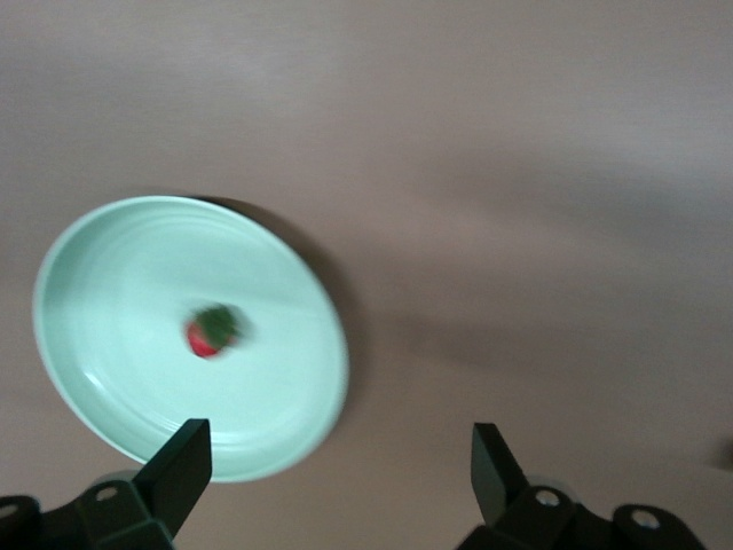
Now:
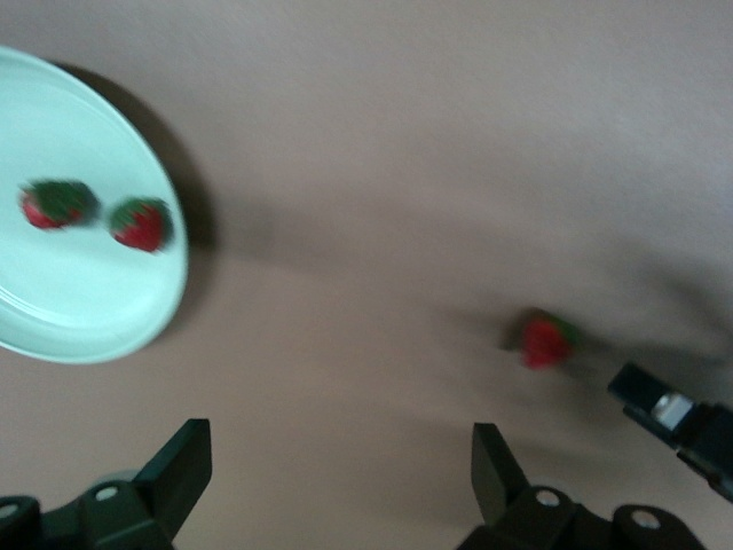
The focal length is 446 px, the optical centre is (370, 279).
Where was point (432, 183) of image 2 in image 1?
[592, 281]
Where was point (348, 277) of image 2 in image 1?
[502, 378]
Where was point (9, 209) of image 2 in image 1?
[161, 333]
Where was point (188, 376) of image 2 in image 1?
[329, 483]
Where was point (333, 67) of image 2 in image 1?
[491, 178]
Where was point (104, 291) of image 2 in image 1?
[251, 406]
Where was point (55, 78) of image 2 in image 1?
[223, 216]
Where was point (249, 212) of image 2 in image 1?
[400, 321]
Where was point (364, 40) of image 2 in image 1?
[523, 151]
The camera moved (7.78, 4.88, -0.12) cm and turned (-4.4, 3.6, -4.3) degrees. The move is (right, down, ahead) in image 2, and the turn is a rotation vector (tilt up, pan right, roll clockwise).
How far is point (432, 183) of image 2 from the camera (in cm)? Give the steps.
In image 1: (592, 281)
Lens distortion: small
Corrected for the turn = (592, 281) rotated by (4.4, -3.6, 4.3) degrees = (559, 262)
Parallax in x = 559 - 432 = 127 px
Pixels from centre = 559 - 370 = 189 px
Depth = (focal length * move right - pixels from centre * move ahead) / parallax = (446 * 7.78 - 189 * (-0.12)) / 127 = (3469.88 - (-22.68)) / 127 = 3492.56 / 127 = 27.5 cm
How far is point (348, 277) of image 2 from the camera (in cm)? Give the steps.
In image 1: (502, 378)
Lens distortion: small
Corrected for the turn = (502, 378) rotated by (4.4, -3.6, 4.3) degrees = (464, 350)
Parallax in x = 464 - 348 = 116 px
Pixels from centre = 464 - 370 = 94 px
Depth = (focal length * move right - pixels from centre * move ahead) / parallax = (446 * 7.78 - 94 * (-0.12)) / 116 = (3469.88 - (-11.28)) / 116 = 3481.16 / 116 = 30.0 cm
